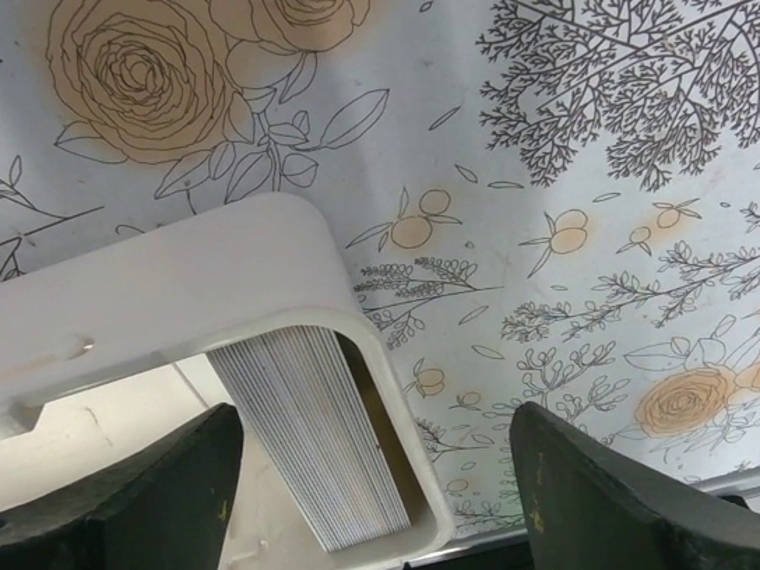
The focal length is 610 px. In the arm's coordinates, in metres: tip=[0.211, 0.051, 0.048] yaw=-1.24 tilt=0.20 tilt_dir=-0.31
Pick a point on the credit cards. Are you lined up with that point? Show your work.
Credit cards: pixel (319, 426)
Where the gripper would land: (375, 416)
Gap right in the picture: about -0.013 m
Gap up in the picture: about 0.009 m
Picture right, in the arm's axes = (cos(yaw), sin(yaw)) = (cos(-1.24), sin(-1.24)) = (0.325, -0.946)
Picture up, in the arm's axes = (-sin(yaw), cos(yaw)) = (0.946, 0.325)
Move = gap right * picture right + gap up * picture up = -0.013 * (0.325, -0.946) + 0.009 * (0.946, 0.325) = (0.004, 0.015) m
Goal = tip + move = (0.211, 0.051) + (0.004, 0.015) = (0.215, 0.066) m
Length of the move = sqrt(0.004^2 + 0.015^2) = 0.016 m
Lined up (within 0.02 m)? 0.016 < 0.02, so yes
